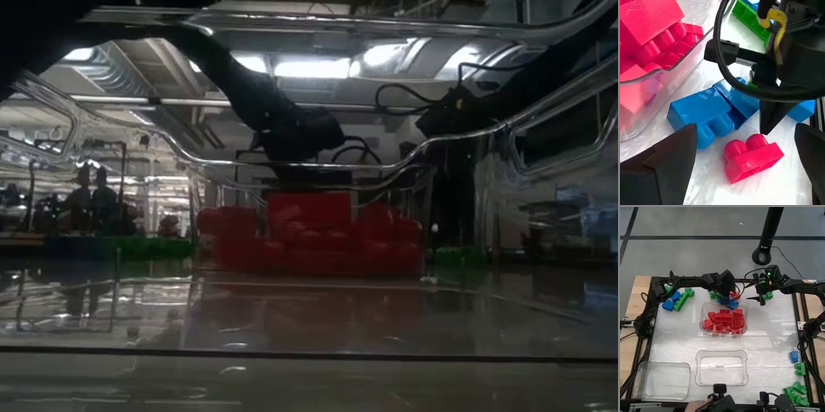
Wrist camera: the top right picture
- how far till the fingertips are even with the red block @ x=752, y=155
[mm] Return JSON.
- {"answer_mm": 76}
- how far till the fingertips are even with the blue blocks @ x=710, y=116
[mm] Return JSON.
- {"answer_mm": 103}
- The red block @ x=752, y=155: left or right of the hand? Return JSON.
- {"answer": "right"}
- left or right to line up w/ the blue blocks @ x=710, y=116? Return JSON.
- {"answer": "left"}
